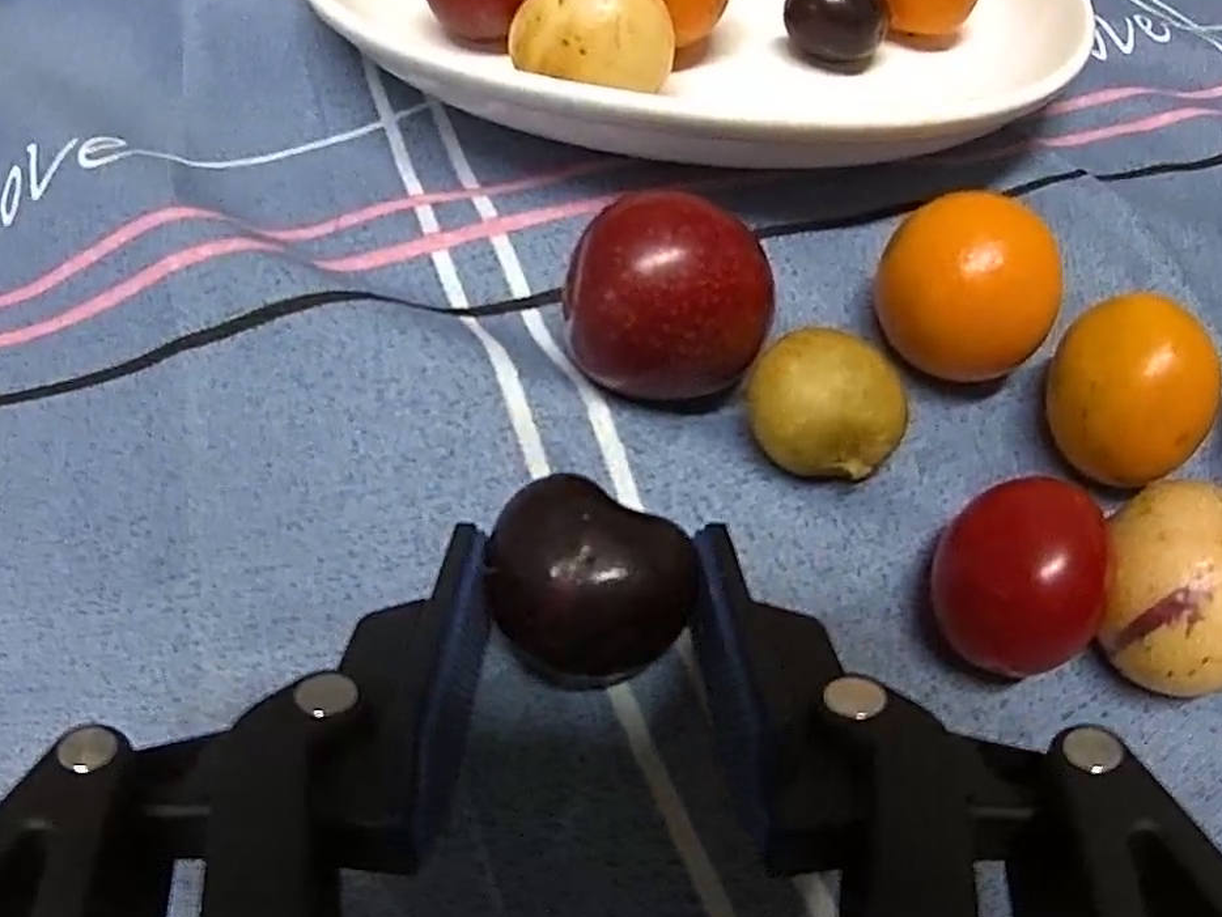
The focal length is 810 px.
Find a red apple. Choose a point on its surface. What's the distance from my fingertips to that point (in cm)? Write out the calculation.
Where the fingertips would meet: at (584, 548), depth: about 13.1 cm
Red apple: at (669, 285), depth: about 12.8 cm
Forward = object depth - fingertip depth = 12.8 - 13.1 = -0.3 cm
Right of the fingertips: about 1.3 cm
Down from the fingertips: about -4.3 cm
Straight-line distance = sqrt(forward^2 + right^2 + down^2) = sqrt((-0.3)^2 + 1.3^2 + (-4.3)^2) = 4.5 cm
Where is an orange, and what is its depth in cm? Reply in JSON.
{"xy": [967, 280], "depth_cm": 13.3}
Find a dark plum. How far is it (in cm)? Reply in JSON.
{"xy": [836, 20], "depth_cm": 19.7}
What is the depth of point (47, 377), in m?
0.151
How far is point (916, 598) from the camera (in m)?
0.125
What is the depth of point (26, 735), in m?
0.103
